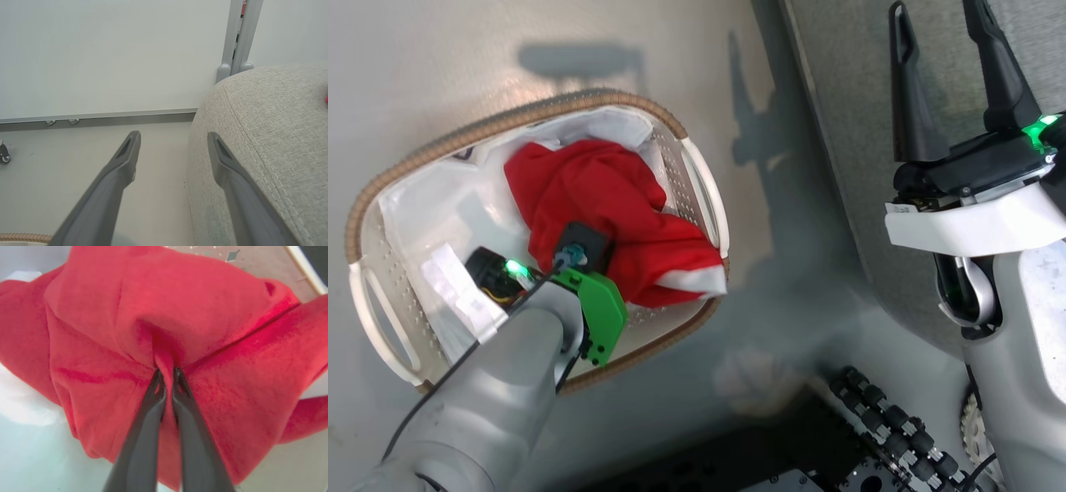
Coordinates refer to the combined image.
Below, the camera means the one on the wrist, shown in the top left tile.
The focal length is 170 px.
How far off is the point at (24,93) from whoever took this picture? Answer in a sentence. From the lens, the point at (24,93) is about 54.1 cm away.
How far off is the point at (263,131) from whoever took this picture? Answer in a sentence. From the lens, the point at (263,131) is about 15.1 cm away.
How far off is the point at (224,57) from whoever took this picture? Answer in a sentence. From the lens, the point at (224,57) is about 47.8 cm away.
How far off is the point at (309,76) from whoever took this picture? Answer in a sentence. From the lens, the point at (309,76) is about 18.6 cm away.
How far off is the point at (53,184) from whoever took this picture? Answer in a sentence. From the lens, the point at (53,184) is about 49.0 cm away.
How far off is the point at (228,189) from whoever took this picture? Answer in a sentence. From the lens, the point at (228,189) is about 7.5 cm away.
